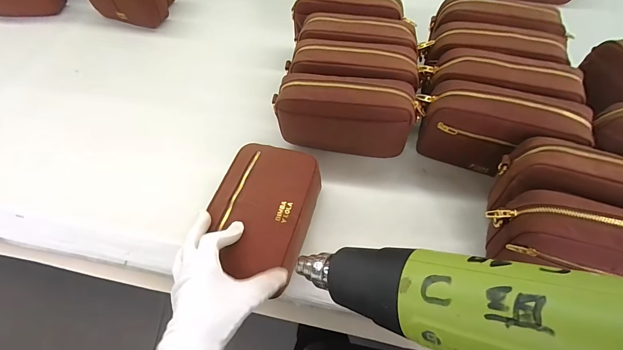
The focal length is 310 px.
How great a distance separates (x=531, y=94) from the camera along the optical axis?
1.273ft

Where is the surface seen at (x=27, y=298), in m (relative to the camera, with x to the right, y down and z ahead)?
(-1.323, 0.576, 1.452)

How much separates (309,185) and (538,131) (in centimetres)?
28.2

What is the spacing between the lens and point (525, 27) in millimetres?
458

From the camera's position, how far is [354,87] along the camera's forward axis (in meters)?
0.402

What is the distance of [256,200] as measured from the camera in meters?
0.393

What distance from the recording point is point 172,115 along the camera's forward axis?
69.7cm

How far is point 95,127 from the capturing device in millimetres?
618

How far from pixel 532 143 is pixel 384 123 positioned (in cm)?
17.1

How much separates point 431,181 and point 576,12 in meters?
1.271

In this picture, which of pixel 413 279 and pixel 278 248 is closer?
pixel 413 279

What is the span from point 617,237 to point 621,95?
26.3 cm

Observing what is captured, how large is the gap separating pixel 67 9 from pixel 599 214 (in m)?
1.066

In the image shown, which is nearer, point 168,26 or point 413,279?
point 413,279

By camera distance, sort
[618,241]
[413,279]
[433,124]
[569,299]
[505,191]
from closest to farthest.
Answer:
[569,299], [413,279], [618,241], [505,191], [433,124]

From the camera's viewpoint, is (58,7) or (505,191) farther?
(58,7)

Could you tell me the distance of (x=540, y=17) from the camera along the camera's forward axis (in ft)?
1.535

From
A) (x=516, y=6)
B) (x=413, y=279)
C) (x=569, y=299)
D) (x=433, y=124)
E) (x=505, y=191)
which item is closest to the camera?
(x=569, y=299)

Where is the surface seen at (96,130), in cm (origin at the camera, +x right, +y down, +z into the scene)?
(-42.5, -8.8, 61.6)

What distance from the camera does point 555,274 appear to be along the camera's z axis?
0.618ft

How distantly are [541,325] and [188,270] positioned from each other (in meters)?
0.298

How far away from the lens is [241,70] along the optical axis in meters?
0.741

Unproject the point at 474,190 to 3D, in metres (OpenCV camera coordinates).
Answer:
(0.240, 0.023, 0.458)
